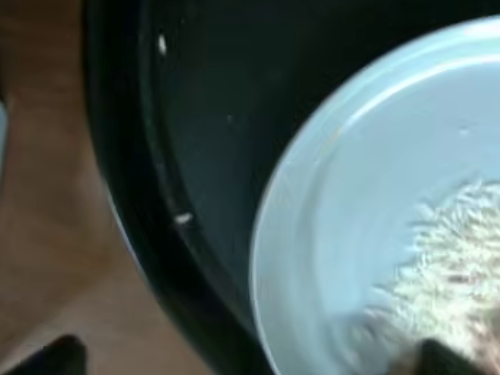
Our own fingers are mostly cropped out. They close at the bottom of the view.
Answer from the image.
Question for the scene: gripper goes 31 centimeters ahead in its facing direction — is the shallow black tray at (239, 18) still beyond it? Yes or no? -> No
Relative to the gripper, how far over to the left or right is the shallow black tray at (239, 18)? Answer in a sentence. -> The left/right displacement of the shallow black tray at (239, 18) relative to the tool tip is 0.3 centimeters to the left.
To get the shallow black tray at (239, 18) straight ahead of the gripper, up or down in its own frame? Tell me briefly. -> It's up in the gripper's frame.
